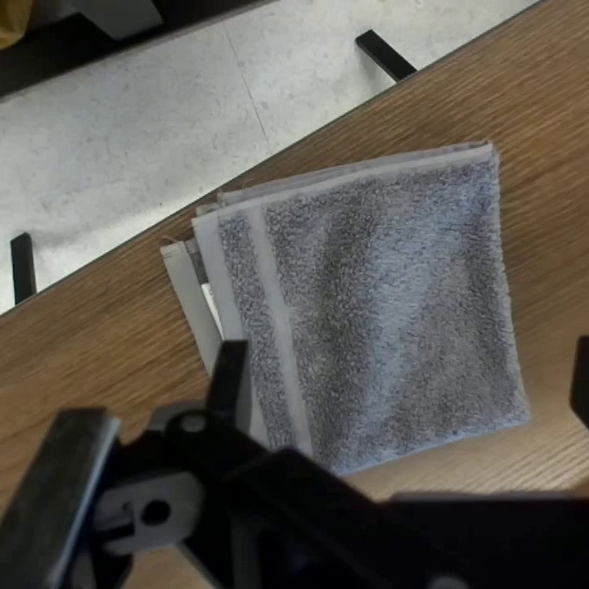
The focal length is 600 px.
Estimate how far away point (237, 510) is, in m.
0.09
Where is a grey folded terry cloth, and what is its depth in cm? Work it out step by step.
Position in the image: (387, 311)
Opposite edges: (339, 167), (408, 455)
Apparent span = sqrt((408 - 339)**2 + (455 - 167)**2) = 296 px
Actual span ~ 19.3 cm
Distance from the camera = focal length * actual span / apparent span = 600 * 19.3 / 296 = 39.1 cm
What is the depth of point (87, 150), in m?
1.01
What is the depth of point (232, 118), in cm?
102.5
